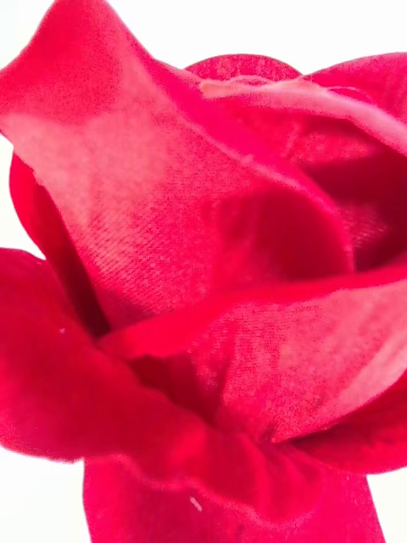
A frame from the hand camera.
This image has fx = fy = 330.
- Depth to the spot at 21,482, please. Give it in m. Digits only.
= 0.267
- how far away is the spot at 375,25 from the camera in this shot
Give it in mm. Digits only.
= 172
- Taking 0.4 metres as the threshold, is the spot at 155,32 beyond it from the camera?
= nope
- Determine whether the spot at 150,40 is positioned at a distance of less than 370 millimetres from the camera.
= yep
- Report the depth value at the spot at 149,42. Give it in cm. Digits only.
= 17.9
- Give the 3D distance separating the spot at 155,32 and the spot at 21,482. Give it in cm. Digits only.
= 33.5
